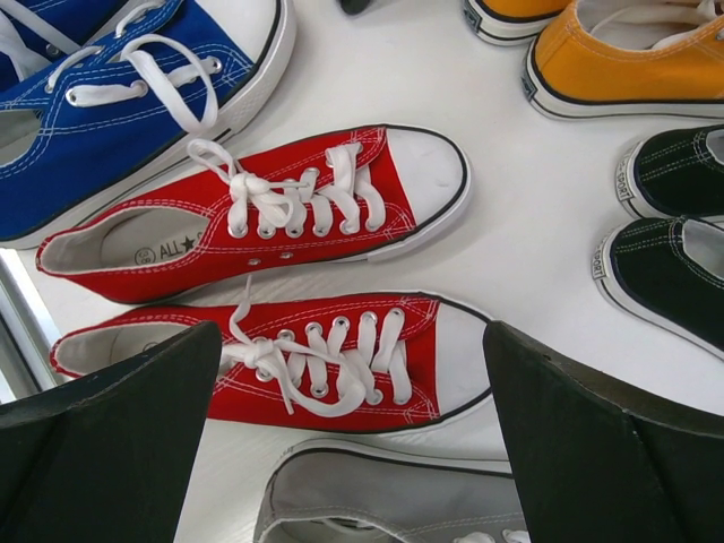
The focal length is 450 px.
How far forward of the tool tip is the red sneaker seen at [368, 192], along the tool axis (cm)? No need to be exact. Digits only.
12
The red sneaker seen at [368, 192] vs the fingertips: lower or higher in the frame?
higher
